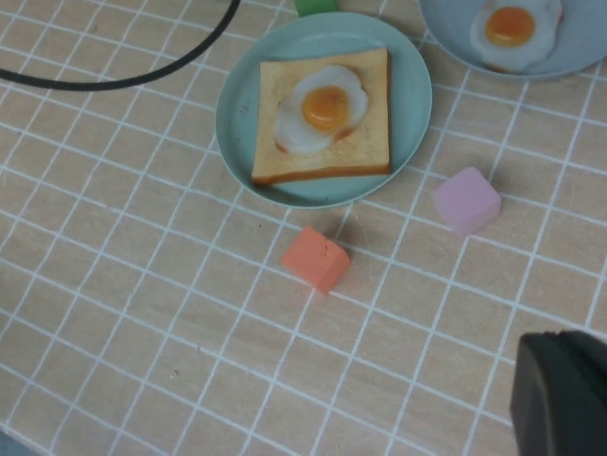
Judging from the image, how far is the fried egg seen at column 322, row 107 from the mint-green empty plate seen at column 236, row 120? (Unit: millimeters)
95 millimeters
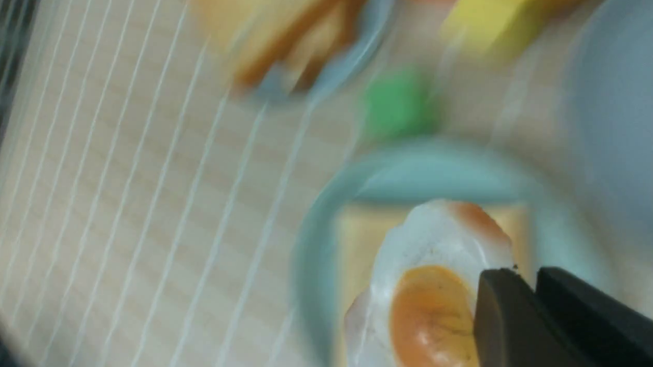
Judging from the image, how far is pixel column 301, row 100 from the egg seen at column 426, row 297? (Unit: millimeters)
295 millimeters
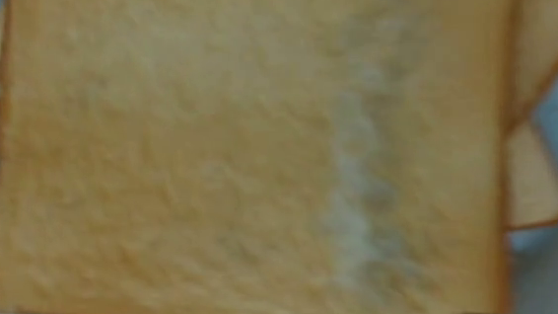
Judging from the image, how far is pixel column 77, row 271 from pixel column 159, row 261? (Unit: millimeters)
19 millimeters
